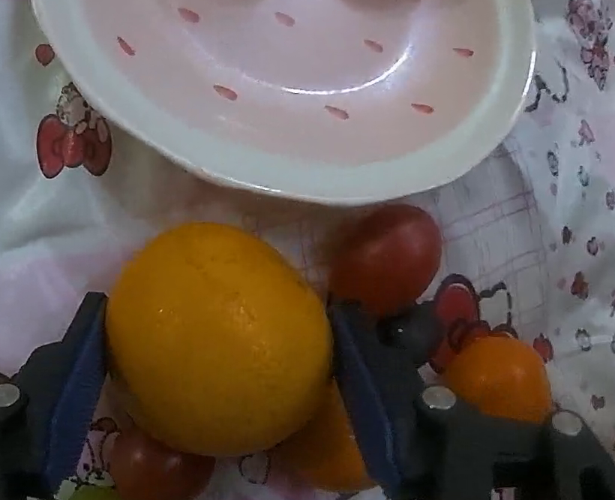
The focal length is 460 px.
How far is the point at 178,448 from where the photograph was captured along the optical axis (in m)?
0.106

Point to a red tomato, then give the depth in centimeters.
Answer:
[387,254], 13.9 centimeters

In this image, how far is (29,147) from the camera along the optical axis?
12.4 cm

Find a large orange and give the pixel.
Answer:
[217, 359]

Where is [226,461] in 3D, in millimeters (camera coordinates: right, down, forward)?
(-24, 71, 142)

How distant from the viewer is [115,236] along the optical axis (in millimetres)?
134

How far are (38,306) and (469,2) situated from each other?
0.677ft

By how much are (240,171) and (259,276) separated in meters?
0.033

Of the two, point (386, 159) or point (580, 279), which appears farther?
point (580, 279)

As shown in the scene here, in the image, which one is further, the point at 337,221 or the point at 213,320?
the point at 337,221

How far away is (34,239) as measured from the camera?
0.407ft

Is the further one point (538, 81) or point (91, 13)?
point (538, 81)

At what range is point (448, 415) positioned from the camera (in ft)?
0.261

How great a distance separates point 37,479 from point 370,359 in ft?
0.227

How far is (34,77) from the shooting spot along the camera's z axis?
125mm

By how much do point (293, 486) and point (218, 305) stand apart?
0.086 metres

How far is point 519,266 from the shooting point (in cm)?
17.4

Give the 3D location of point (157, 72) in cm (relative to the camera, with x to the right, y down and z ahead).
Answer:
(-4.8, -5.8, 13.8)

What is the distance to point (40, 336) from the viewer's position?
0.122 m
